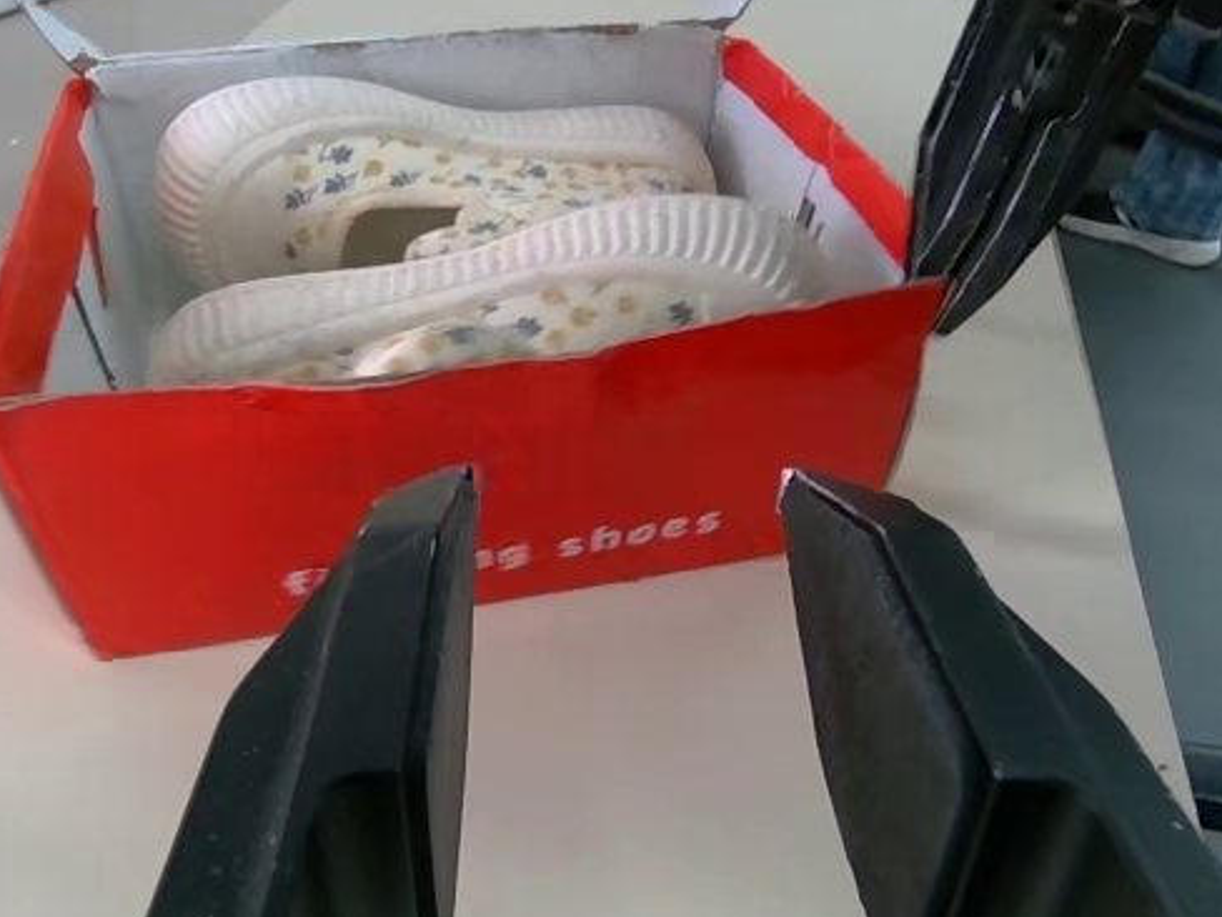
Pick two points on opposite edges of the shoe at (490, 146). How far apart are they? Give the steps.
Real size ~ 14.0 cm
Opposite edges: (155, 196), (675, 119)
Size in the image = sqrt((675 - 155)**2 + (196 - 119)**2) = 526 px
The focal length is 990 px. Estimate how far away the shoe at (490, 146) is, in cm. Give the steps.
Distance = focal length * real size / size in the image = 990 * 14.0 / 526 = 26.3 cm
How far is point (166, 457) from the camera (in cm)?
17.2
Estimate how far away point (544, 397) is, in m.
0.181
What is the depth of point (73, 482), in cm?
17.2
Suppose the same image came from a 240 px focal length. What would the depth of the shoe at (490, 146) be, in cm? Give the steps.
Distance = focal length * real size / size in the image = 240 * 14.0 / 526 = 6.4 cm
